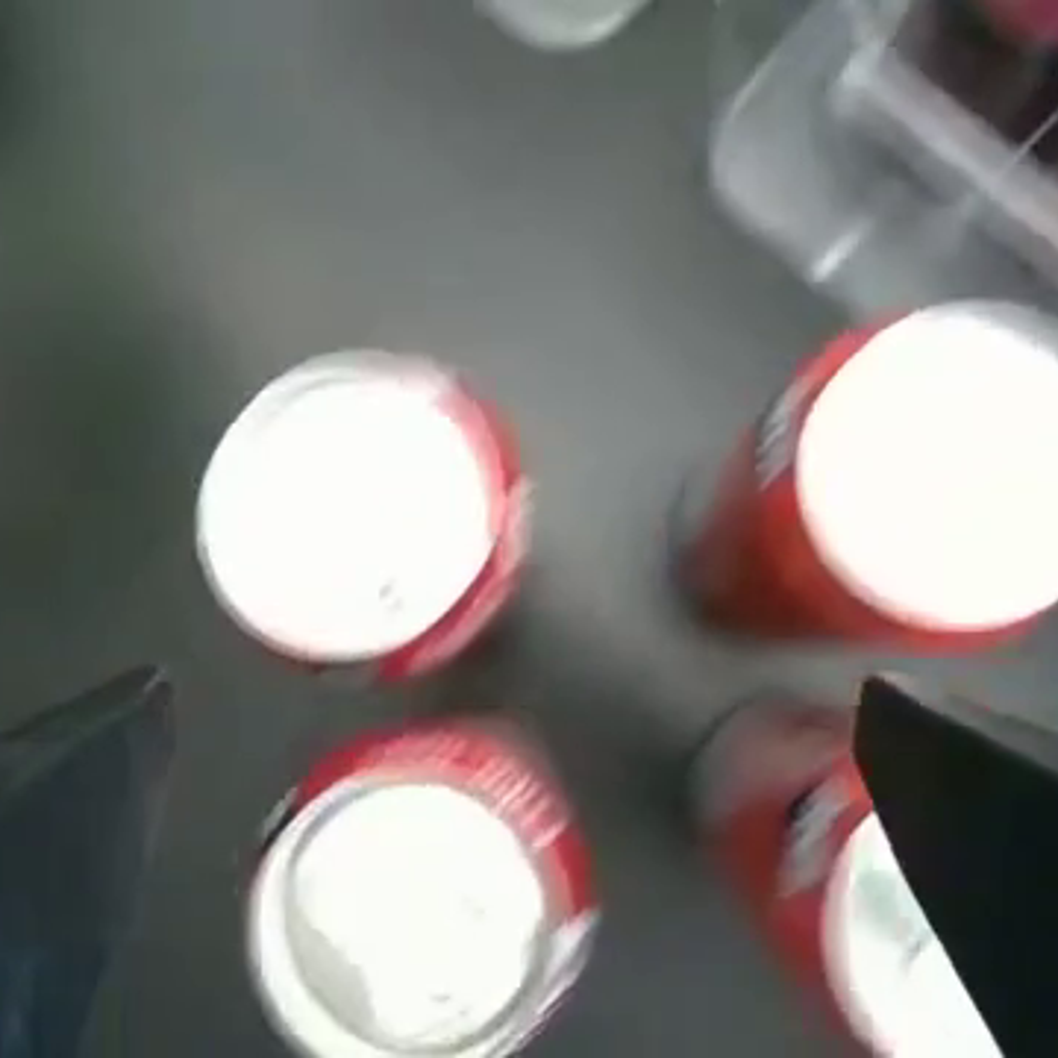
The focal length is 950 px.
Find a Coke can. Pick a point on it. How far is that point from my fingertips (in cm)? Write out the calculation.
Where the fingertips would meet: pixel (524, 698), depth ≈ 10.9 cm
Coke can: pixel (918, 501), depth ≈ 16.4 cm
Ahead = object depth − fingertip depth = 16.4 − 10.9 = 5.5 cm
Right of the fingertips ≈ 7.4 cm
Down from the fingertips ≈ -2.5 cm
Distance = √(ahead² + right² + down²) = √(5.5² + 7.4² + (-2.5)²) = 9.6 cm
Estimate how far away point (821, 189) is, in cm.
29.3
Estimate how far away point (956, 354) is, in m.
0.17
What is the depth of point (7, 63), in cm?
33.3
